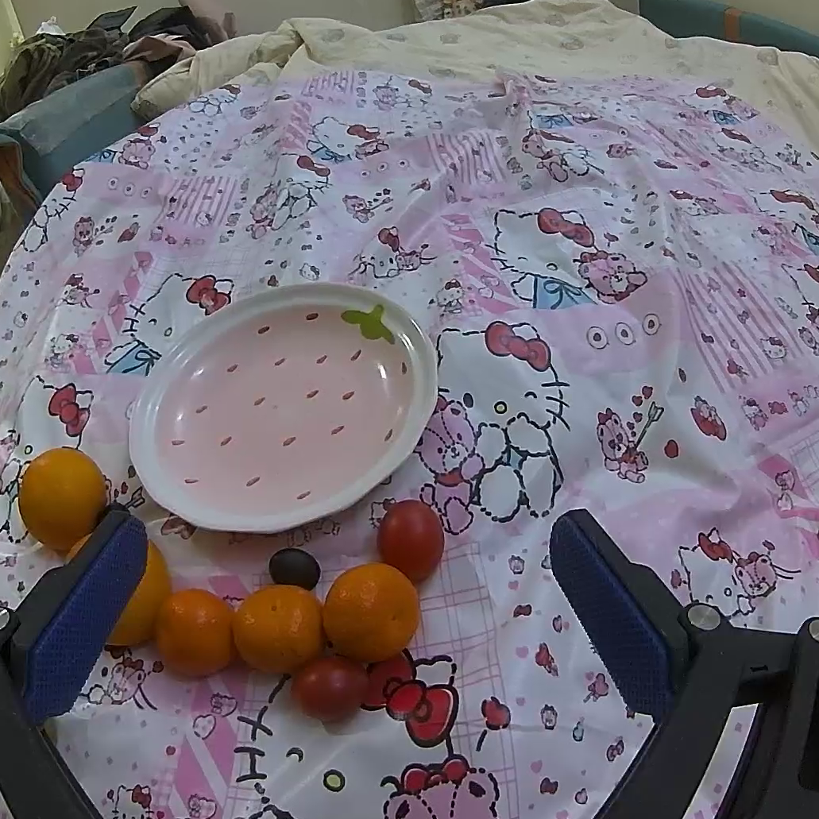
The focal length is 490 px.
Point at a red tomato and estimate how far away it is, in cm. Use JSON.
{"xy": [410, 534], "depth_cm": 21.6}
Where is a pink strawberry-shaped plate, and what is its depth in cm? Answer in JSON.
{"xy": [295, 397], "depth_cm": 32.1}
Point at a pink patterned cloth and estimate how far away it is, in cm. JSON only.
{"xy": [688, 340], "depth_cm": 26.5}
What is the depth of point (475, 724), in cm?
14.9
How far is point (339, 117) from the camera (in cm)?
62.2
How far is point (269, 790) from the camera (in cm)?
14.5
